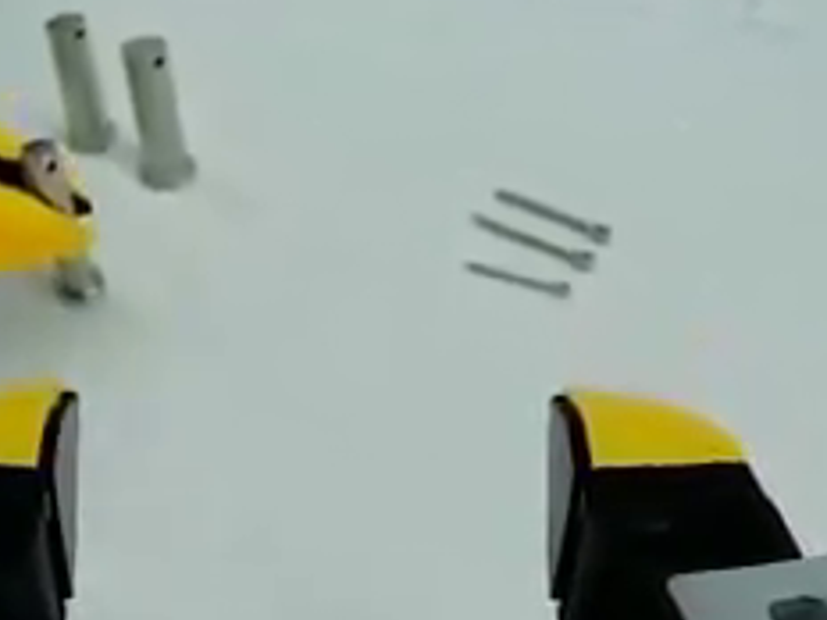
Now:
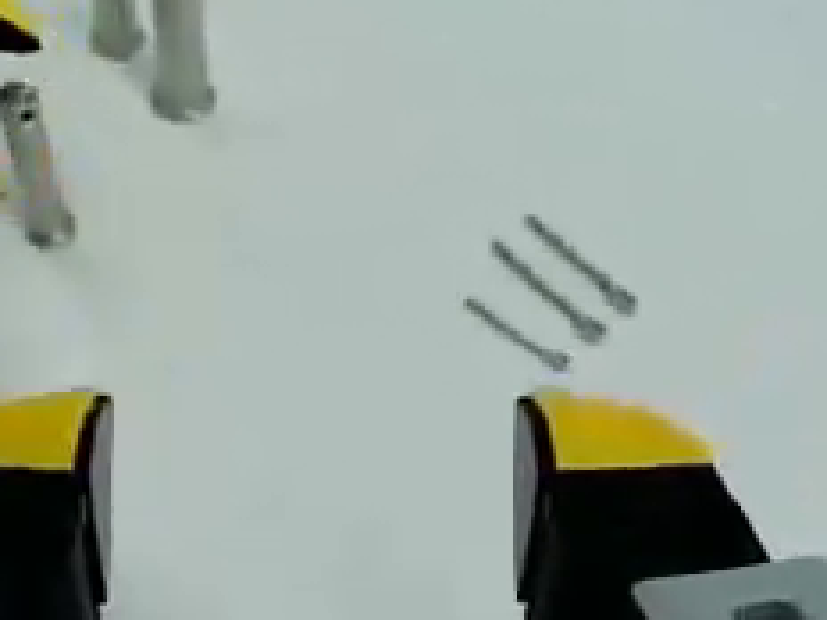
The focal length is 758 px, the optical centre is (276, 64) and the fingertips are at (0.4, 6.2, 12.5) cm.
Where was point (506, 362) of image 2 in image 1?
[505, 303]
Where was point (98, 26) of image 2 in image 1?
[72, 129]
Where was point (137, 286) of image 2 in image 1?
[171, 322]
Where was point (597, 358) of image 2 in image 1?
[589, 283]
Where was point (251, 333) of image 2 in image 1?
[283, 334]
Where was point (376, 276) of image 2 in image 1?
[378, 265]
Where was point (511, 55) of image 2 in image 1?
[442, 73]
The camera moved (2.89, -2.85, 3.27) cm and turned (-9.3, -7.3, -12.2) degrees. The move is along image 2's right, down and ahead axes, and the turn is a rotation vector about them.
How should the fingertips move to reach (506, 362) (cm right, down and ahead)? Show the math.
In image 1: (505, 303)
Lens distortion: large, but it has little effect on this depth
Corrected for the turn = (505, 303) rotated by (9.3, 7.3, 12.2) degrees = (558, 234)
Parallax in y = 234 - 362 = -128 px
Pixels from centre = 234 - 64 = 170 px
Depth = (focal length × move down - pixels from centre × move ahead) / parallax = (758 × (-2.85) - 170 × 3.27) / (-128) = (-2160.3 - 555.9) / (-128) = -2716.2 / (-128) = 21.2 cm
Right of the camera ≈ 7.0 cm
Down from the camera ≈ 9.2 cm
Offset = (right, down, depth) - fingertips = (7.0, 9.2, 21.2) - (0.4, 6.2, 12.5) = (6.6, 3.0, 8.7) cm
Is that point where the fingertips would close? no
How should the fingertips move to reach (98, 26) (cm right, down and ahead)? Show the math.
In image 1: (72, 129)
Lens distortion: small
Corrected for the turn = (72, 129) rotated by (9.3, 7.3, 12.2) degrees = (176, -27)
Parallax in x = 176 - 98 = 78 px
Pixels from centre = 176 - 276 = -100 px
Depth = (focal length × move right - pixels from centre × move ahead) / parallax = (758 × 2.89 - (-100) × 3.27) / 78 = (2190.62 - (-327)) / 78 = 2517.62 / 78 = 32.3 cm
Right of the camera = (x - centre x) × depth / focal length = (98 - 276) × 32.3 / 758 = -7.6 cm
Down from the camera = (y - centre y) × depth / focal length = (26 - 64) × 32.3 / 758 = -1.6 cm
Offset = (right, down, depth) - fingertips = (-7.6, -1.6, 32.3) - (0.4, 6.2, 12.5) = (-8.0, -7.8, 19.8) cm
Is that point where the fingertips would close? no
